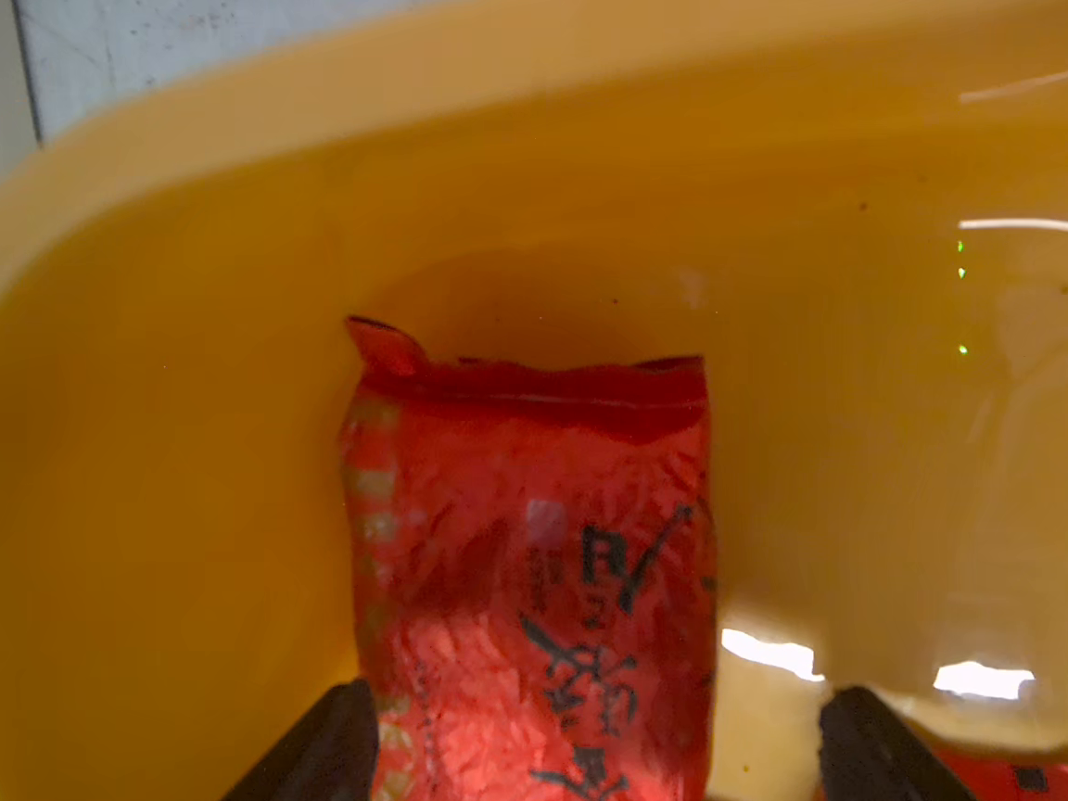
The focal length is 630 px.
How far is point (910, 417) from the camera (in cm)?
9.2
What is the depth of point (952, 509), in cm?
9.4
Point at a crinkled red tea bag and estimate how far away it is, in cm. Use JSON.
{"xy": [530, 525], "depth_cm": 8.7}
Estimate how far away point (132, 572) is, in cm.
7.6
